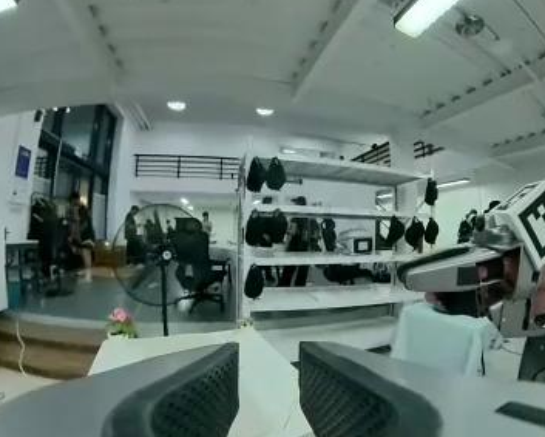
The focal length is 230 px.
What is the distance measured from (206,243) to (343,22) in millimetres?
2299

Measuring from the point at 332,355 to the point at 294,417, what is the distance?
599 millimetres

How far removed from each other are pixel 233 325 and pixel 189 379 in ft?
7.883

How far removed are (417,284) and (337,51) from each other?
2.358m

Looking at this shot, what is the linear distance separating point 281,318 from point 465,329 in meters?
1.893

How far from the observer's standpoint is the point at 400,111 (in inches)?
111.16

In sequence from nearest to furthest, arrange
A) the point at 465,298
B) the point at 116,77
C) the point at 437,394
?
the point at 437,394 → the point at 465,298 → the point at 116,77

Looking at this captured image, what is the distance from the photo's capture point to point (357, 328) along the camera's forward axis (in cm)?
234.9

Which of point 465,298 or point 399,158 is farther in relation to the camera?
point 399,158

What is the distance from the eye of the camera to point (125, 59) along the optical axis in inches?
71.24

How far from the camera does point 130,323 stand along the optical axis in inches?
31.23

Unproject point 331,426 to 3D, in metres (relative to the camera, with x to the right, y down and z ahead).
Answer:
(0.026, 0.090, 0.079)

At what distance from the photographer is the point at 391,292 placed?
224.1 centimetres

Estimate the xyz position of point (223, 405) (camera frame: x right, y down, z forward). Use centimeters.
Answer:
(-2.2, 8.6, 8.8)

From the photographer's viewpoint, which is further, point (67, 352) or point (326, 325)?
point (326, 325)

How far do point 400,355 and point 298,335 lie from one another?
0.991 m

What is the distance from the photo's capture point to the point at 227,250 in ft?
9.511

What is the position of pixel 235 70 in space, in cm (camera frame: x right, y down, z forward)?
(-37.5, -154.1, 218.4)

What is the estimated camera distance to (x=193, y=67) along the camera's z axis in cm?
207.6

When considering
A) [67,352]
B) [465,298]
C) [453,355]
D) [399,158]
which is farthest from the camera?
[399,158]

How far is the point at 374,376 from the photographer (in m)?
0.073

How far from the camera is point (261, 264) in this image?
1.758 m

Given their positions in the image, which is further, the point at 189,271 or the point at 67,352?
the point at 189,271
